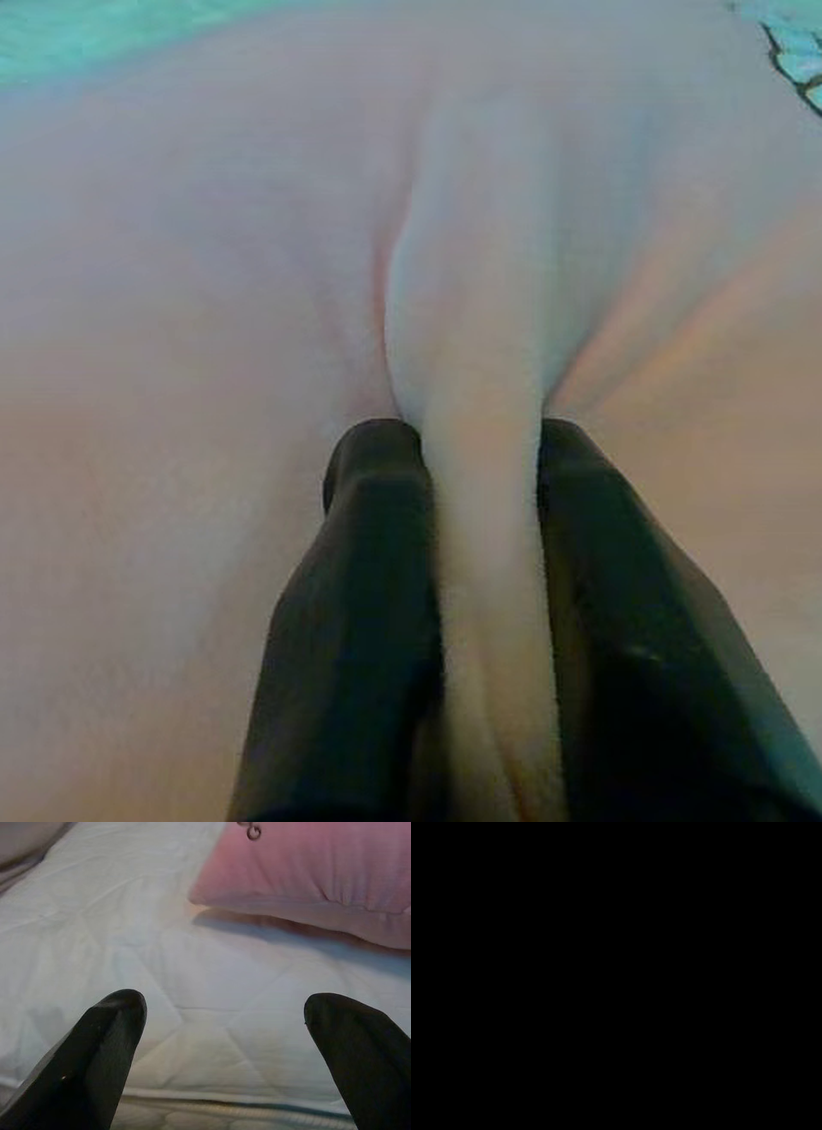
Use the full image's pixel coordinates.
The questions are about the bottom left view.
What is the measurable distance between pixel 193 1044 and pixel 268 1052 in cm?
6.3

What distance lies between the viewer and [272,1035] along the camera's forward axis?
214mm

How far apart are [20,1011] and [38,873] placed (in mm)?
242

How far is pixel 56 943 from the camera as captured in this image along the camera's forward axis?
282 millimetres

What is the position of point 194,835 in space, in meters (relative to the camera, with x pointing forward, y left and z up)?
(0.388, 0.019, 0.208)

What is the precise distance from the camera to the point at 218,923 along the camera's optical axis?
10.52 inches

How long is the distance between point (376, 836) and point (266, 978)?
0.401ft

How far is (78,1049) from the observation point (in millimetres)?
61

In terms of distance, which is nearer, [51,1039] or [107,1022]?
[107,1022]

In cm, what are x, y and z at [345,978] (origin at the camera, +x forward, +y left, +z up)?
(21.6, -11.5, -0.3)

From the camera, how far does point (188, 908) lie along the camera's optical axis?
28.4cm

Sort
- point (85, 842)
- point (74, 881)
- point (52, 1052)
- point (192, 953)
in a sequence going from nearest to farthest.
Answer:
point (52, 1052) < point (192, 953) < point (74, 881) < point (85, 842)

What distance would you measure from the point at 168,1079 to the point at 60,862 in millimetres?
363

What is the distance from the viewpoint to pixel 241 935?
0.255 meters

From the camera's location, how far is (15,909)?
331 millimetres

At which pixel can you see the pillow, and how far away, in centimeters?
(308, 873), 18.9 centimeters

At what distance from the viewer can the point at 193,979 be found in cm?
23.8

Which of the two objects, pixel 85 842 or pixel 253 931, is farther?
pixel 85 842
